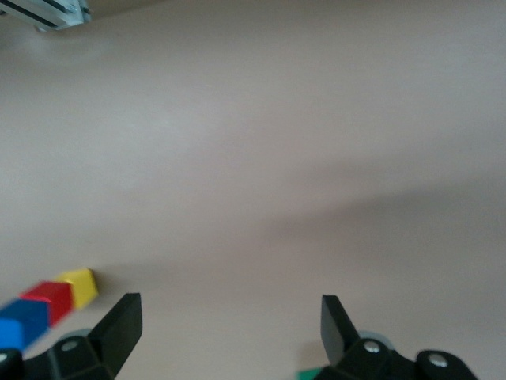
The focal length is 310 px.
By how much should the gripper move forward to bring its tips level with the red block at [53, 293]? (Unit: cm) -> 27.2 centimeters
Sideways and up-down adjustment to point the claw at the blue block at [24, 318]? (Unit: cm) -> 28.5 centimeters to the left / 13.0 centimeters down
From the tips of the fingers, how far forward along the approach axis is the yellow block at [81, 279]? (Unit: cm) -> 33.1 centimeters
For the next grasp on the yellow block at [81, 279], shift left or shift right? -> Left
Need to know: does aligning with the red block at [53, 293] require a leftward move of the jaws? Write 1 for yes and 0 for no. -> 1
Suppose you drive the end effector forward by 40 centimeters. Would you still come up short of the blue block at [24, 318]? Write 1 for yes and 0 for no. -> 0
